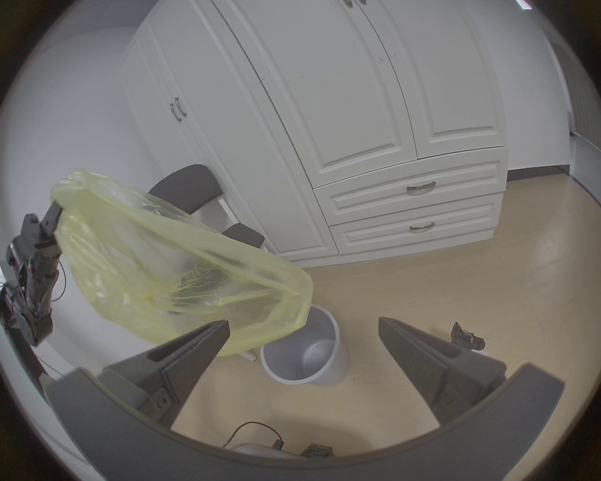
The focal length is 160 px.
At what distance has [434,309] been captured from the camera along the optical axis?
46.4cm

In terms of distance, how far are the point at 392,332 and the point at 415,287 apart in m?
0.67

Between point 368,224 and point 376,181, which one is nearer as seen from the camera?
point 376,181

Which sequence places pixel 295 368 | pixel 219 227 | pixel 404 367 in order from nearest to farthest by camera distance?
1. pixel 404 367
2. pixel 295 368
3. pixel 219 227

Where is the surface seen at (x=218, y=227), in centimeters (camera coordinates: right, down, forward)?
(-50.1, -8.2, 92.1)

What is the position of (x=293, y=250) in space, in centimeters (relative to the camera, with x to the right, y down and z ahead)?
(-4.1, 4.9, 88.4)

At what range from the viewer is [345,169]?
54.0cm

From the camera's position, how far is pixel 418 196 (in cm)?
51.1

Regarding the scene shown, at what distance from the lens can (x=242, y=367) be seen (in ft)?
1.97

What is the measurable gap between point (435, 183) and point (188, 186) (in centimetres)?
100.1

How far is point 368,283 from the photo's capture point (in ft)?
2.29

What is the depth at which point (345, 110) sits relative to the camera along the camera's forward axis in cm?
41.3

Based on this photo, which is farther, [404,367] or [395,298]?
[395,298]

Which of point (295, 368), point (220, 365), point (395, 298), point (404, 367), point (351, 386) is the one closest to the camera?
point (404, 367)

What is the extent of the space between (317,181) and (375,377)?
71.4 centimetres

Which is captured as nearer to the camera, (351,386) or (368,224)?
(351,386)

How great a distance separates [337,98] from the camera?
15.55 inches

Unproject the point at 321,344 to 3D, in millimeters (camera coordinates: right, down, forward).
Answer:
(78, 393, 549)

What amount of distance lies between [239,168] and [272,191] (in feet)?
0.58

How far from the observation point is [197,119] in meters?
0.52

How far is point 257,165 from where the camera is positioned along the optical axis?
0.61 m

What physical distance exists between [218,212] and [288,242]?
42.8cm

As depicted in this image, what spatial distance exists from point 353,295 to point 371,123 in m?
0.67
